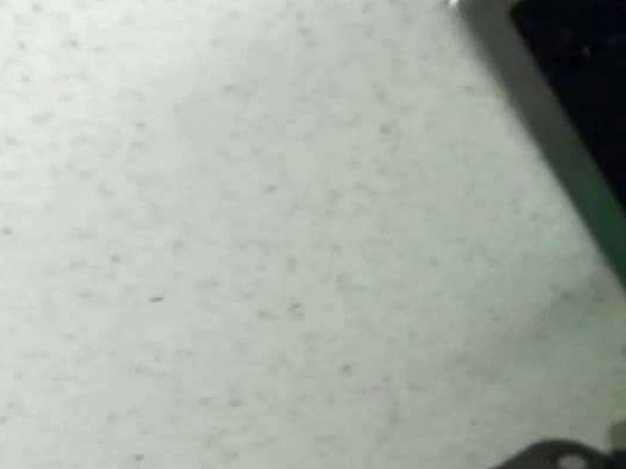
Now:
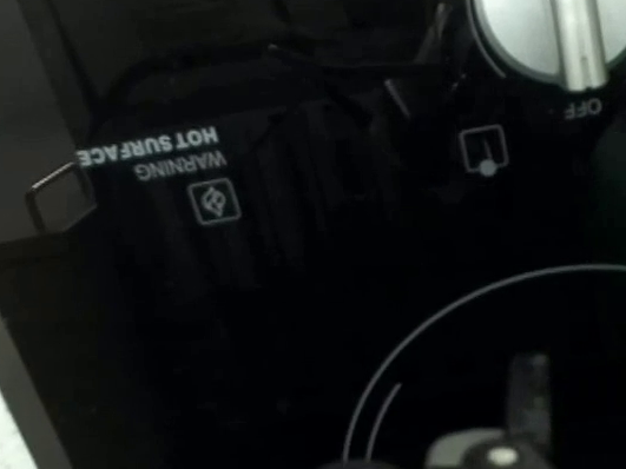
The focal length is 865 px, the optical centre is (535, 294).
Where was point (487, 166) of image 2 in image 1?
out of view
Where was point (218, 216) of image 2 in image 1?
out of view
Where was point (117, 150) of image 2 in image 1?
out of view
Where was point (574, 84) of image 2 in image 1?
out of view
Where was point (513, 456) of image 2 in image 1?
on the gripper
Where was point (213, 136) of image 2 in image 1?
out of view
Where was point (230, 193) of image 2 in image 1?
out of view
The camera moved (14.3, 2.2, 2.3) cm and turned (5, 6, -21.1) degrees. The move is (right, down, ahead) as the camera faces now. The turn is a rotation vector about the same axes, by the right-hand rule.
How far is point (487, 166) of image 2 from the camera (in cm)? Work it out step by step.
Same point in image 1: out of view, so can't triangulate
Estimated depth: about 21.5 cm
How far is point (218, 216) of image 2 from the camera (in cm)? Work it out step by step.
Same point in image 1: out of view, so can't triangulate
Estimated depth: about 21.6 cm
